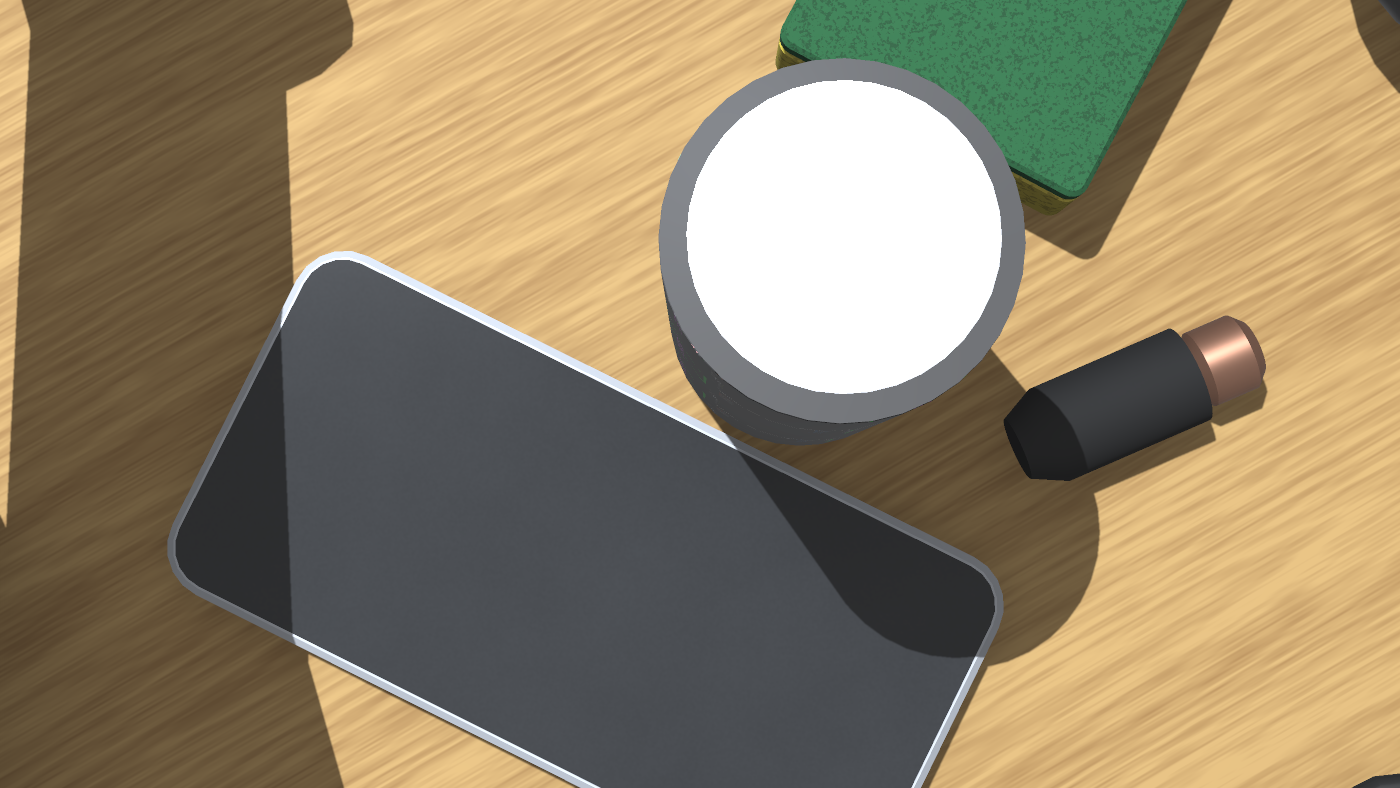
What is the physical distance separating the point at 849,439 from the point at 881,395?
0.13 metres

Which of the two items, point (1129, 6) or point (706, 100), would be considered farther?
point (706, 100)

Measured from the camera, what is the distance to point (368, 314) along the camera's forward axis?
1.392 feet

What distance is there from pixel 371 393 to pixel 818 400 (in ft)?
0.49

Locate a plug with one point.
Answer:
(1132, 398)

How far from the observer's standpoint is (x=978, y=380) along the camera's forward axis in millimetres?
432

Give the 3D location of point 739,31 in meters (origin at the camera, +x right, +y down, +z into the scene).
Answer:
(0.008, -0.075, 0.436)

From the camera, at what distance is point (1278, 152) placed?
1.425ft

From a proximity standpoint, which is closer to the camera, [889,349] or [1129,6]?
[889,349]

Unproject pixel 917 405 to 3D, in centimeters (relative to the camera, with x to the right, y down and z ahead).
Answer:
(3.1, 0.2, 30.1)

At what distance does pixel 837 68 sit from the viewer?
11.89 inches

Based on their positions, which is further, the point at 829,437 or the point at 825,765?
the point at 825,765

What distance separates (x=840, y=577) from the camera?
0.42 m

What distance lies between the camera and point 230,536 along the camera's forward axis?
42.2cm

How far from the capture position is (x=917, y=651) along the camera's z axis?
421 mm

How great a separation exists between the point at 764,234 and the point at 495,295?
0.471ft

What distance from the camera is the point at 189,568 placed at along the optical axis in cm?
42.2

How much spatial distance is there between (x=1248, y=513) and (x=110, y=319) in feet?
0.78

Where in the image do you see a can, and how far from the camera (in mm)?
(837, 249), 299 mm
